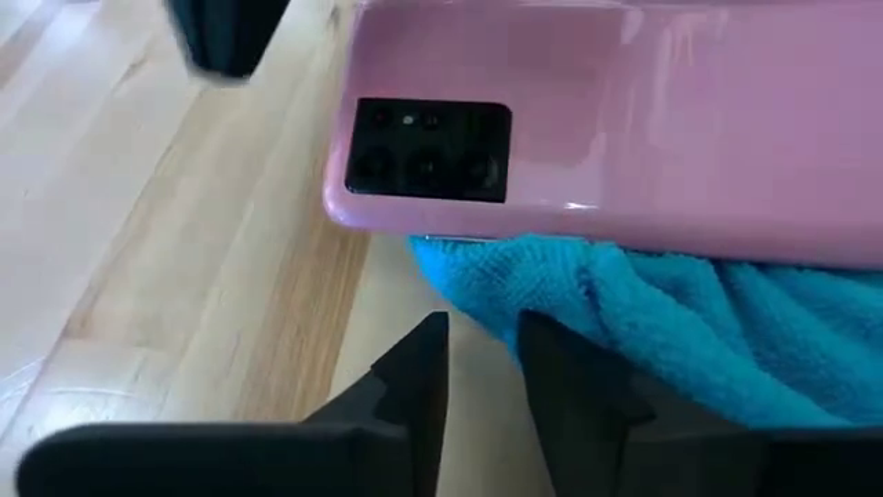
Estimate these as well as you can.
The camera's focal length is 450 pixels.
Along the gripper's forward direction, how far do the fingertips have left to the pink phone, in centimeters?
1.4 centimetres.
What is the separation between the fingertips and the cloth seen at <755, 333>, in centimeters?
5.9 centimetres.
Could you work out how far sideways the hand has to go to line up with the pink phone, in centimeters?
4.0 centimetres to the right.
